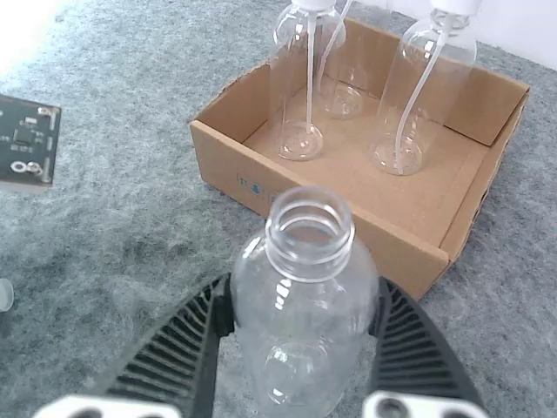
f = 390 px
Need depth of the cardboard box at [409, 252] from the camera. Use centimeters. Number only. 18.9
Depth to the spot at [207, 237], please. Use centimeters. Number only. 24.5
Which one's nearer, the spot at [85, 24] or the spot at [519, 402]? spot at [519, 402]
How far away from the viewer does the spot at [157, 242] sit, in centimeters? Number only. 24.1
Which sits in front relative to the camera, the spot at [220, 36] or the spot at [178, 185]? spot at [178, 185]
